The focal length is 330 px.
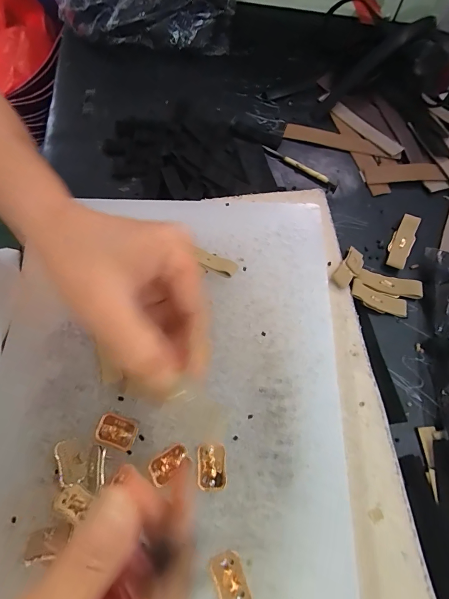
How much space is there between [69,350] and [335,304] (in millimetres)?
222

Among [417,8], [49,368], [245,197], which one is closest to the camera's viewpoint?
[49,368]

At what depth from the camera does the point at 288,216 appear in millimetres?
294

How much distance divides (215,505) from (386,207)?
1.012 ft

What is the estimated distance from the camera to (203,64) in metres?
0.401

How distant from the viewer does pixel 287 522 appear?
233 millimetres

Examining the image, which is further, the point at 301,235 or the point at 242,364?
the point at 301,235

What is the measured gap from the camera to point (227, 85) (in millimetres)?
394

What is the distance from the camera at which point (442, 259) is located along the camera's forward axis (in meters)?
0.311

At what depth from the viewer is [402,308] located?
31.2 centimetres

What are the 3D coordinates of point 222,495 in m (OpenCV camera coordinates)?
(-0.002, 0.123, 0.235)

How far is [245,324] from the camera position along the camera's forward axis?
0.267 m

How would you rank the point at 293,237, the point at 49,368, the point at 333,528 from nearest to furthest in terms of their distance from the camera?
the point at 333,528, the point at 49,368, the point at 293,237

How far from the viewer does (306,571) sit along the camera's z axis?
0.225 metres

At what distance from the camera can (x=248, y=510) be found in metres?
0.234

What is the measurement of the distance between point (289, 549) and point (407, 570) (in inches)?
3.21

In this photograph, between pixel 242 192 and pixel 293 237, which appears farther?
pixel 242 192

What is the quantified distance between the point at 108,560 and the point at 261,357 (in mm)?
149

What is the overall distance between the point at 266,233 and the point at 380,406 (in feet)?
0.529

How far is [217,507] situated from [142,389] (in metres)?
0.116

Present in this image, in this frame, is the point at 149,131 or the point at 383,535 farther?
the point at 149,131

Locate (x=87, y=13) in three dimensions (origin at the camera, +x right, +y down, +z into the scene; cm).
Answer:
(-18.7, -39.0, 39.5)

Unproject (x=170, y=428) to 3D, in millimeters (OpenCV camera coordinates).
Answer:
(-38, 87, 245)
